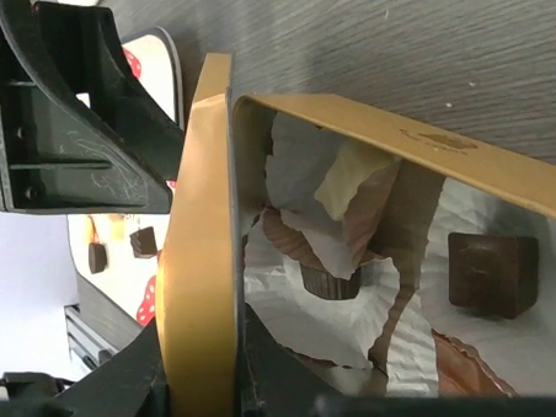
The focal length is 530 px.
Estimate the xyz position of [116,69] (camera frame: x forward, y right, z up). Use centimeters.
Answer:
(30.7, -9.5, 8.1)

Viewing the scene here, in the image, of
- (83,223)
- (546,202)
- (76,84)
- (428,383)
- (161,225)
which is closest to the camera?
(546,202)

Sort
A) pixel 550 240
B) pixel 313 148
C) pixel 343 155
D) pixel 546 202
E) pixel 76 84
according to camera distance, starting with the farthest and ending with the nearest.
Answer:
1. pixel 76 84
2. pixel 313 148
3. pixel 343 155
4. pixel 550 240
5. pixel 546 202

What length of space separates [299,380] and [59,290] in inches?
33.01

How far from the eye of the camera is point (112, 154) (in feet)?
0.823

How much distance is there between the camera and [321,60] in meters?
0.275

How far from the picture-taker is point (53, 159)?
0.255 meters

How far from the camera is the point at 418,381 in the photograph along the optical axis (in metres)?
0.228

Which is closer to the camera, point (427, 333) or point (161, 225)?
point (427, 333)

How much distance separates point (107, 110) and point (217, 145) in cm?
20.7

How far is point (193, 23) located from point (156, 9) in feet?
0.224

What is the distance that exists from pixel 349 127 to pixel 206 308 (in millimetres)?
129

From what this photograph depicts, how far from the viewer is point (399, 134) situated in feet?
0.648

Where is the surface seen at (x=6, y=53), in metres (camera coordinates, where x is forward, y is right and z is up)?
(0.238, -0.126, 0.072)

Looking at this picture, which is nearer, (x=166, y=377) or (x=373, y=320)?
(x=166, y=377)

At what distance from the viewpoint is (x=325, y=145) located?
0.270m

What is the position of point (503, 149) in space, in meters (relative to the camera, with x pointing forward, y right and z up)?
(0.201, 0.080, 0.021)

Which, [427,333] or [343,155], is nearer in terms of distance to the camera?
[427,333]

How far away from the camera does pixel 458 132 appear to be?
0.708ft

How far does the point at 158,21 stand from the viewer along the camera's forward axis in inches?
16.78

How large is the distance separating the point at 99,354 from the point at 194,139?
636 millimetres

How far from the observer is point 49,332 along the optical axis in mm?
829

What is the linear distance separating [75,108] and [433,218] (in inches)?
6.60
